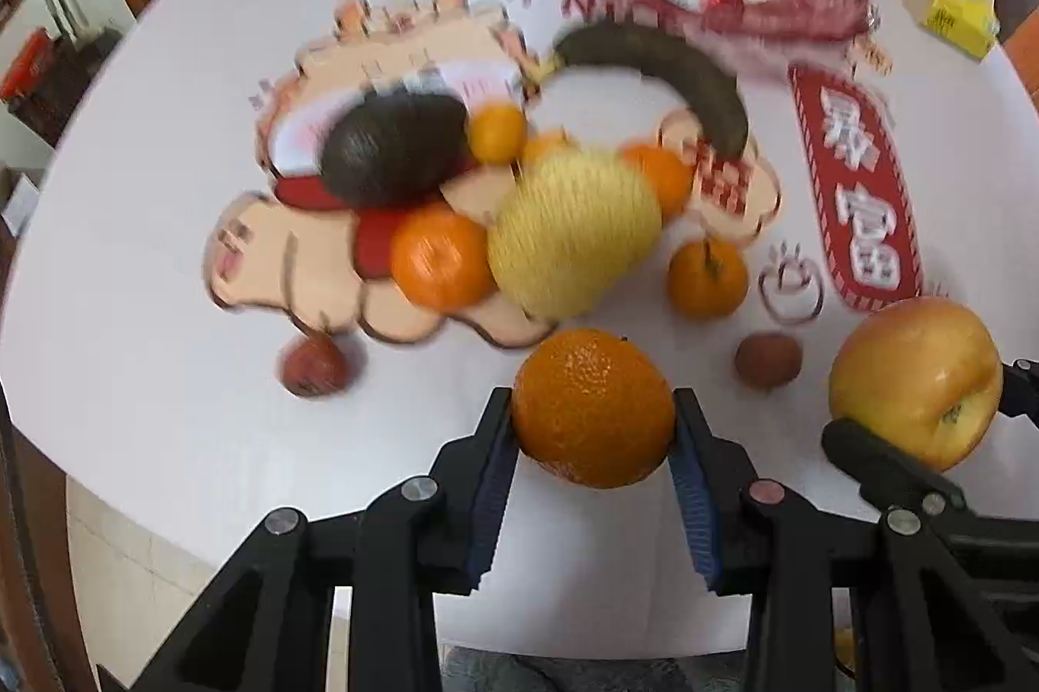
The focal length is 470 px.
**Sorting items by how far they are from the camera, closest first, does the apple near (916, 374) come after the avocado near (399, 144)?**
No.

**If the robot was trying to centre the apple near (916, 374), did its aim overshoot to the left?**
Yes.

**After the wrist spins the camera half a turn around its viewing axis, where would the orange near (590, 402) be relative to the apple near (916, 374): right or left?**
Right.

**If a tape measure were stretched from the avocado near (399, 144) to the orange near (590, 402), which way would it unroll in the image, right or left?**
Right.

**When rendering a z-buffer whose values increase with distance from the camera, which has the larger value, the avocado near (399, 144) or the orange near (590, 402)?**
The avocado.

